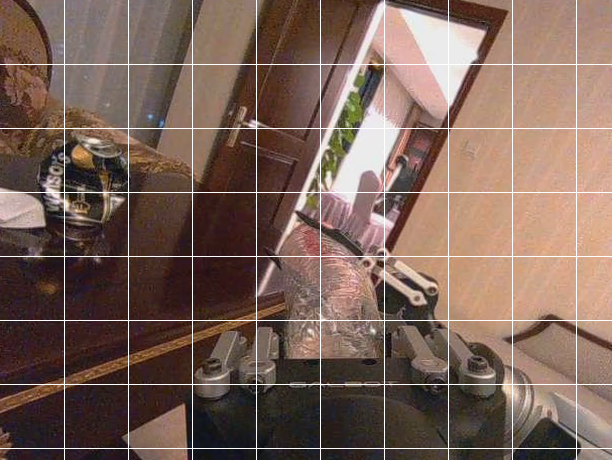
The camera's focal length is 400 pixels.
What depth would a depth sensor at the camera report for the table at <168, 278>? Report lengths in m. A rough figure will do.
0.5 m
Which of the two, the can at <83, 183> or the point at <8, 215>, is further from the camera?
The can at <83, 183>
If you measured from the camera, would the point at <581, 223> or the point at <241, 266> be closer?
The point at <241, 266>
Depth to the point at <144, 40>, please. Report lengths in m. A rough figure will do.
2.7 m
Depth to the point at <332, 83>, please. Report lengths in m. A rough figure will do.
2.7 m
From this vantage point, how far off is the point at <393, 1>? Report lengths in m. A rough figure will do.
2.6 m
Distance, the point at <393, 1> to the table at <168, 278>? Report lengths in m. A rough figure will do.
2.8 m
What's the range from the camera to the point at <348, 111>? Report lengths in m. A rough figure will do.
3.4 m
